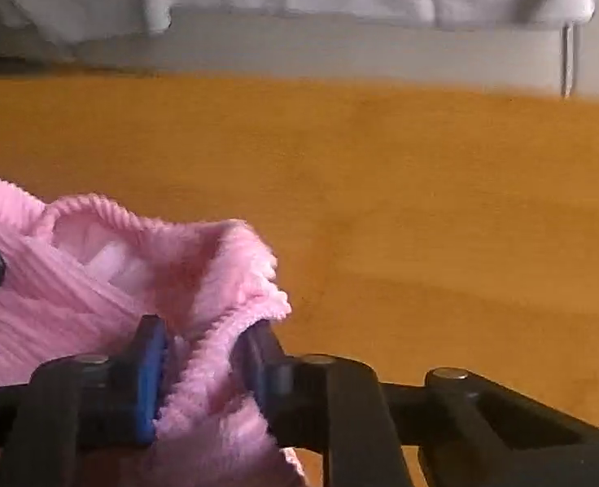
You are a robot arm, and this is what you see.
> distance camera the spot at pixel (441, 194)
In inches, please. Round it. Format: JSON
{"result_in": 8}
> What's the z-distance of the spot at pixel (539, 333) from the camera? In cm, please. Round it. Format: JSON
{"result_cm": 16}
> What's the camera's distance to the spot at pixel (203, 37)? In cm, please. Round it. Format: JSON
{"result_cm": 99}
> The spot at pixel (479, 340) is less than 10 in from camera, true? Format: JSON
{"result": true}
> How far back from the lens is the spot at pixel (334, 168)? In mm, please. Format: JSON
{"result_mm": 222}
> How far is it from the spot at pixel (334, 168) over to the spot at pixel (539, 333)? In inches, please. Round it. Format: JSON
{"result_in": 4}
